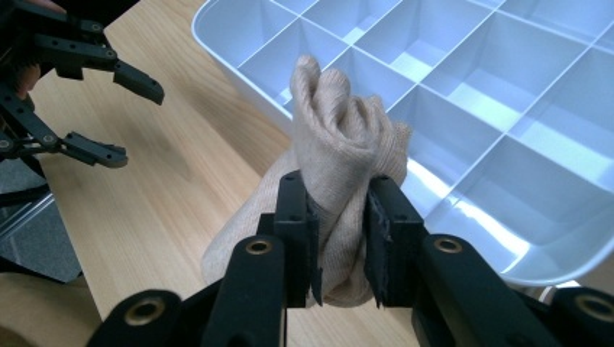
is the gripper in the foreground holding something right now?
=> yes, it is
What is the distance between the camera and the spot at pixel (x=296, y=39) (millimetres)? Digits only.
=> 278
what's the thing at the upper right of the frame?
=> white divided plastic tray
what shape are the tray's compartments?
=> They're roughly rectangular, with some rounded at the tray's outer corners.
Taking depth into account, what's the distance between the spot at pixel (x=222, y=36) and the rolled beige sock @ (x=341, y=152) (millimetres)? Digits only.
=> 254
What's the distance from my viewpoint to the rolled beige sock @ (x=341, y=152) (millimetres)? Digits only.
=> 83
